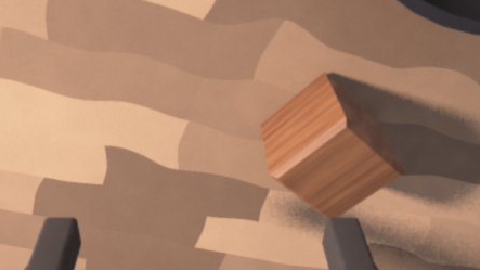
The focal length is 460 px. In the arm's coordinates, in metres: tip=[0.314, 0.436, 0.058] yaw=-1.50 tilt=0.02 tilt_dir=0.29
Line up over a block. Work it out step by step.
Block: at (328, 149)
Going straight down, the gripper lands at: (202, 142)
Error right in the image ≈ 0.032 m
Error up in the image ≈ 0.019 m
Image right, in the arm's axes = (cos(yaw), sin(yaw)) = (cos(-1.50), sin(-1.50)) = (0.071, -0.997)
Image up, in the arm's axes = (-sin(yaw), cos(yaw)) = (0.997, 0.071)
Move = error right * image right + error up * image up = 0.032 * (0.071, -0.997) + 0.019 * (0.997, 0.071) = (0.021, -0.031) m
Target = tip + move = (0.314, 0.436) + (0.021, -0.031) = (0.335, 0.405) m
Distance to move = sqrt(0.021^2 + (-0.031)^2) = 0.037 m
Lined up already (within 0.02 m)? 0.037 >= 0.02, so no
